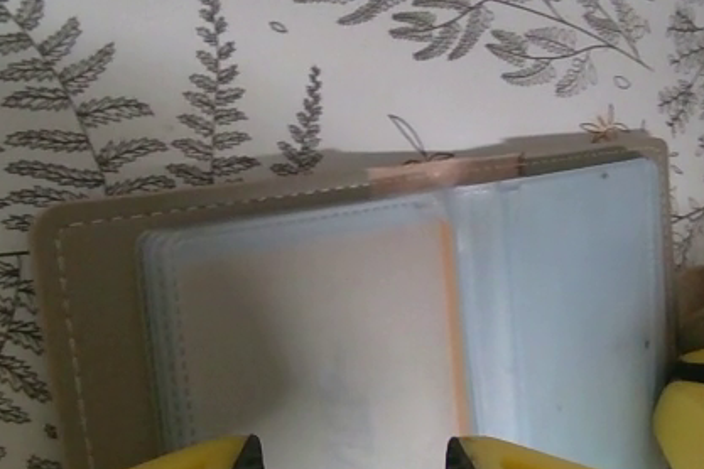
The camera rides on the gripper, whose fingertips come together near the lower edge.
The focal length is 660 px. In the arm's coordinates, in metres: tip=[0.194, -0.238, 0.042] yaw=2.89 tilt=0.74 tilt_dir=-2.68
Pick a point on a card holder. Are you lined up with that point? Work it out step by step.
Card holder: pixel (98, 326)
Spot straight below the gripper: (286, 431)
Offset right in the picture ≈ -0.029 m
Offset up in the picture ≈ 0.019 m
Picture right, in the arm's axes = (cos(yaw), sin(yaw)) = (cos(2.89), sin(2.89)) = (-0.969, 0.249)
Picture up, in the arm's axes = (-sin(yaw), cos(yaw)) = (-0.249, -0.969)
Move = offset right × picture right + offset up × picture up = -0.029 × (-0.969, 0.249) + 0.019 × (-0.249, -0.969) = (0.023, -0.026) m
Goal = tip + move = (0.194, -0.238) + (0.023, -0.026) = (0.217, -0.264) m
Length of the move = √(0.023² + (-0.026)²) = 0.035 m
Lined up (within 0.02 m)? 0.035 ≥ 0.02, so no
